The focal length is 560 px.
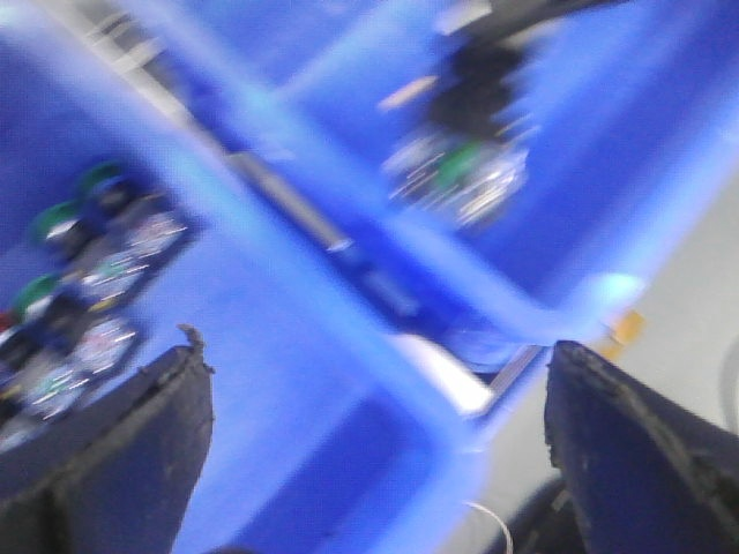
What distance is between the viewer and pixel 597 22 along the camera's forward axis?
0.491 m

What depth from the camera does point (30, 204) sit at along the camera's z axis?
0.388m

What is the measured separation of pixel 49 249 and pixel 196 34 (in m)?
0.202

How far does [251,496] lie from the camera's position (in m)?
0.366

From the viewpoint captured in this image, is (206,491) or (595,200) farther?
(595,200)

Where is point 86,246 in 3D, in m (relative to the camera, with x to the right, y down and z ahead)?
(-0.191, -0.003, 0.382)

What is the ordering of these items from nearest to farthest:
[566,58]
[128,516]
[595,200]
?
[128,516]
[595,200]
[566,58]

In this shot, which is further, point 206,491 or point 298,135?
point 206,491

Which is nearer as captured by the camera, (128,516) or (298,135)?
(128,516)

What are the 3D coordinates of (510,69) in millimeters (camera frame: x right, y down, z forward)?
(53, -69, 217)

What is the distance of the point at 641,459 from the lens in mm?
78

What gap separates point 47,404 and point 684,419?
0.376 meters

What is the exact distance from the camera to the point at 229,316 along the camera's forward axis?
0.397 meters

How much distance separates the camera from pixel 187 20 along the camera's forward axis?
0.285 m

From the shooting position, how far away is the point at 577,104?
0.469 meters

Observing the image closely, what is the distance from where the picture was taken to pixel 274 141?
0.279 m

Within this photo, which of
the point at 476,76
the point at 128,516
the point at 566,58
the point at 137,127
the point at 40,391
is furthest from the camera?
the point at 566,58

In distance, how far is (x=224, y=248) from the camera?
40.9cm

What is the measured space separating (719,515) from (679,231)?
222mm

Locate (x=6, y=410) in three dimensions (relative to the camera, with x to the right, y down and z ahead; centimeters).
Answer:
(-22.4, 9.8, 35.1)

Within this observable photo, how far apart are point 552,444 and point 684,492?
4.0cm

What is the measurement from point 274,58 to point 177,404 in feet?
1.361

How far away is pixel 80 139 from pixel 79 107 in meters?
0.034
